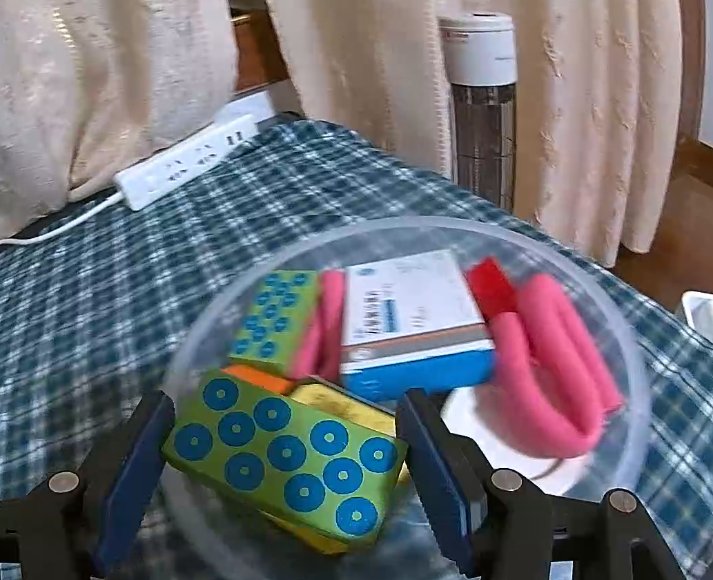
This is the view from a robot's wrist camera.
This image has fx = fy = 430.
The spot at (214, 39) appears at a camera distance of 0.387 m.
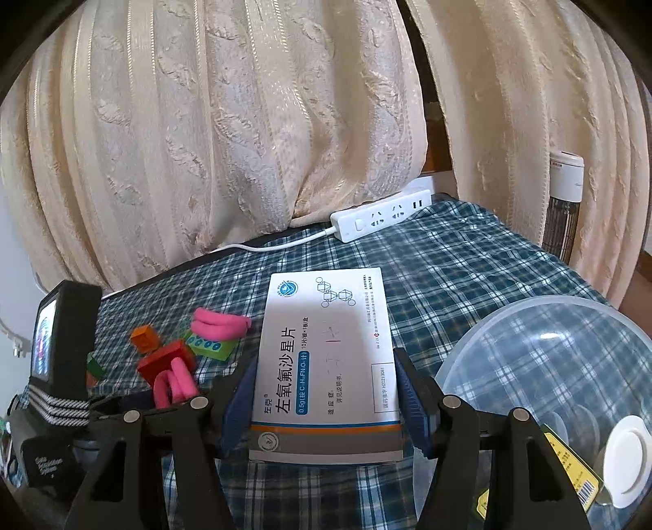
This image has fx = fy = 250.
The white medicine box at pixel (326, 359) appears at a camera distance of 0.107 m.
